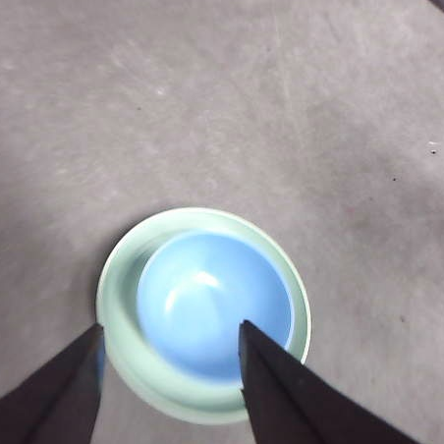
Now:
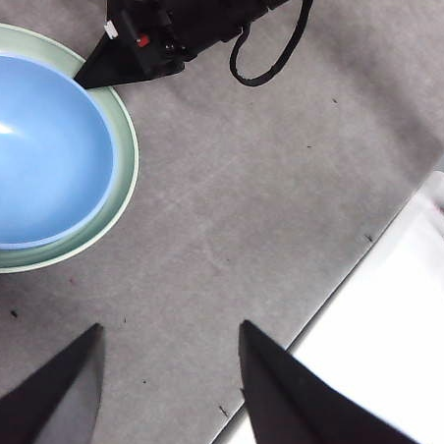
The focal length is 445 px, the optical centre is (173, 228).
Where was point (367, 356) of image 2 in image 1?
out of view
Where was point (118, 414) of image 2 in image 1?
out of view
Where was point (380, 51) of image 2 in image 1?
out of view
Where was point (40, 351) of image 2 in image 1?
out of view
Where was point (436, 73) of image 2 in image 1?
out of view
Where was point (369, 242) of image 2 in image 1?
out of view
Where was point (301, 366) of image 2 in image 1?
on the gripper
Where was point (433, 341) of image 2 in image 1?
out of view
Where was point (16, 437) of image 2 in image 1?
on the gripper
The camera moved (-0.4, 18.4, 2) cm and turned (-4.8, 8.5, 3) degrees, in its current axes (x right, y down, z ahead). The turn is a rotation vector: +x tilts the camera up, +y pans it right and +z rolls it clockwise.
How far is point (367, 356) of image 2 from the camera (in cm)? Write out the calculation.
In image 1: out of view, so can't triangulate
Estimated depth ≈ 37.0 cm
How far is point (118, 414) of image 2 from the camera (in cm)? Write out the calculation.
In image 1: out of view, so can't triangulate
Estimated depth ≈ 29.2 cm
